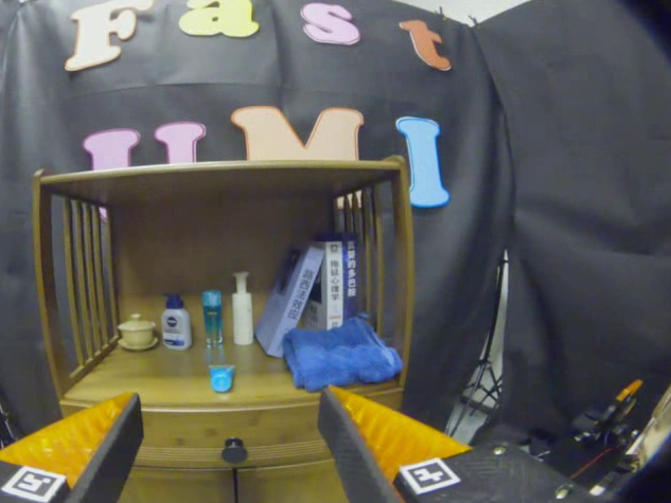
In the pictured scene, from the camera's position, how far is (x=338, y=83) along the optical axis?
933 millimetres

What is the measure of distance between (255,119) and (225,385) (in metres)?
0.732

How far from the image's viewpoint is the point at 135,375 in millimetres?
498

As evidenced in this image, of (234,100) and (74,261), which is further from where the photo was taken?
(234,100)

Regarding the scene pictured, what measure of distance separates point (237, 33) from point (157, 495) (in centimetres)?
132.0

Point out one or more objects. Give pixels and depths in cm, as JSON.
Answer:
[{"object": "small blue cup", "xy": [221, 379], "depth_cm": 47.1}, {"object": "white pump bottle", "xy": [241, 309], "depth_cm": 73.3}, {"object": "dark round knob", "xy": [235, 449], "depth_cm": 40.2}, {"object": "folded blue towel", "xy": [340, 353], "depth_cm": 53.4}, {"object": "countertop", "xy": [139, 382], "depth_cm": 47.3}]

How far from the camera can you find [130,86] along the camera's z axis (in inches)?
28.15

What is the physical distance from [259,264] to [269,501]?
60.0 centimetres

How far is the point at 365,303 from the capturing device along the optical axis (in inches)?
26.84

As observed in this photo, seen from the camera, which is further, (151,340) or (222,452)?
(151,340)

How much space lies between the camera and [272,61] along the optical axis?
857mm

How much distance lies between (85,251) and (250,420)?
18.09 inches

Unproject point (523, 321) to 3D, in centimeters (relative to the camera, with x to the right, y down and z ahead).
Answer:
(72.0, 27.2, 112.9)

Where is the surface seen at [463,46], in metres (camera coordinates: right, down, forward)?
(0.641, -0.976, 1.157)

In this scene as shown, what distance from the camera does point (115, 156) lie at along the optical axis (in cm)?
70.8

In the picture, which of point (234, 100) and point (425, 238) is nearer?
point (234, 100)

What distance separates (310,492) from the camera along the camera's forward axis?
47.5 centimetres

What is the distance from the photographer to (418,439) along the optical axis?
10.2 centimetres
